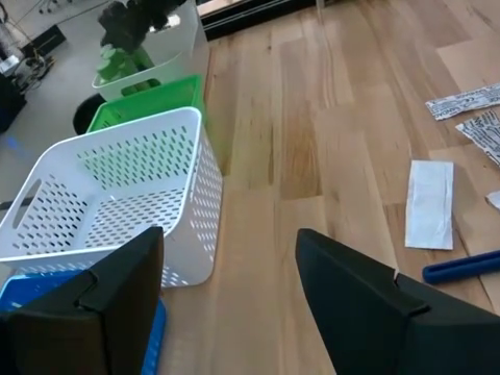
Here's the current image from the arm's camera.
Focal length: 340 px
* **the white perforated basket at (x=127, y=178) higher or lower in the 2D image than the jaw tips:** higher
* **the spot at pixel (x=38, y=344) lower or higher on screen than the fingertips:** lower
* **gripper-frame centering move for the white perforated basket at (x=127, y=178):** 9.7 cm to the left and 6.6 cm down
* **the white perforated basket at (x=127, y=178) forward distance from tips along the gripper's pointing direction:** 27.6 cm
